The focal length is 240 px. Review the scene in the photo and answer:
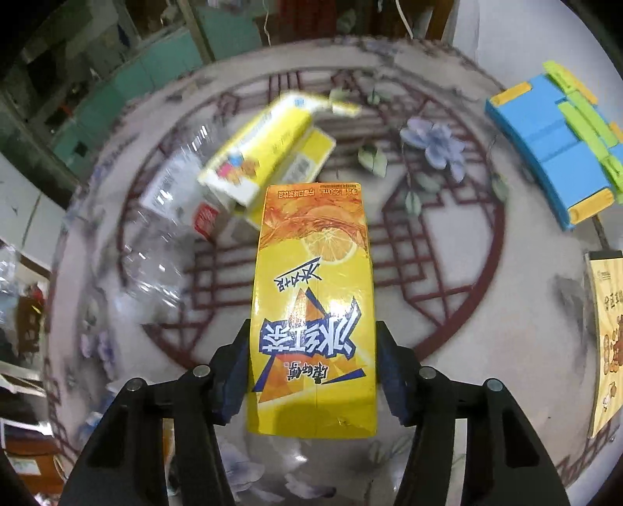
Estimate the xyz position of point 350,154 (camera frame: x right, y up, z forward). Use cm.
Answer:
(3.5, 10.2, 20.8)

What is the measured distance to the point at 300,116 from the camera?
16.6cm

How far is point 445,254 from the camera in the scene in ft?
0.535

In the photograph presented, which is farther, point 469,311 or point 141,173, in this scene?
point 141,173

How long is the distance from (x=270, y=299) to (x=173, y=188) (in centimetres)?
11.2

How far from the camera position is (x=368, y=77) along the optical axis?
0.872 ft

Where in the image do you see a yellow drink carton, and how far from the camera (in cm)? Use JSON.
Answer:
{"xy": [312, 273], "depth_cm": 10.9}

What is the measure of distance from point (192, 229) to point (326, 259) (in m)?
0.115

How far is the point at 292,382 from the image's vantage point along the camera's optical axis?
91 mm

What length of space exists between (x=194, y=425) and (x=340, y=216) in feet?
0.353

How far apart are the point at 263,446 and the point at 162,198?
0.189 meters

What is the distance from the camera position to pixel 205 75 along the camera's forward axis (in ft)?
1.152

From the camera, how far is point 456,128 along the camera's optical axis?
21.2cm

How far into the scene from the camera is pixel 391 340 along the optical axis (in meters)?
0.094

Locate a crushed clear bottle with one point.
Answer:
(156, 241)

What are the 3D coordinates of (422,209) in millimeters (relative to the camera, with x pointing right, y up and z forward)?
(90, 44, 179)

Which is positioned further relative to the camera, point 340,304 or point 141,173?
point 141,173

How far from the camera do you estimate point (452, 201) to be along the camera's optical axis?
17.8 centimetres

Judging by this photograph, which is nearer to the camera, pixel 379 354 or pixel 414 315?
pixel 379 354
